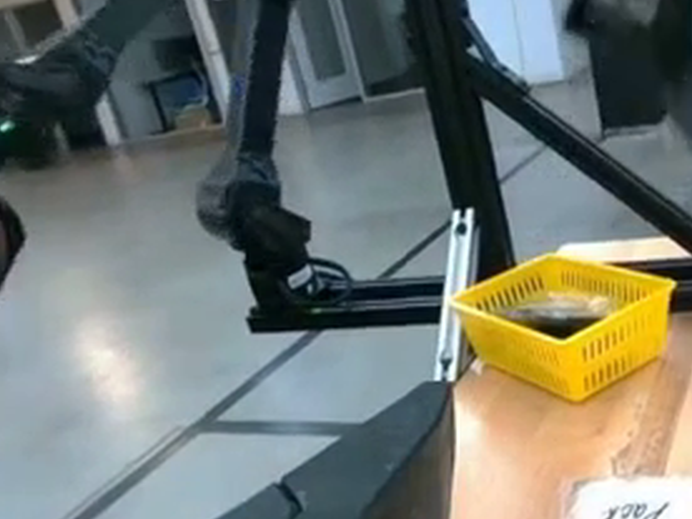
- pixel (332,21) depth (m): 5.32
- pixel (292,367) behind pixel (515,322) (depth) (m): 2.27
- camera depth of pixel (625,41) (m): 0.34
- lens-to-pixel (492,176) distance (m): 0.68
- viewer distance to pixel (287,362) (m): 2.95
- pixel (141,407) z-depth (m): 2.92
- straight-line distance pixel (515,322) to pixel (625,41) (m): 0.32
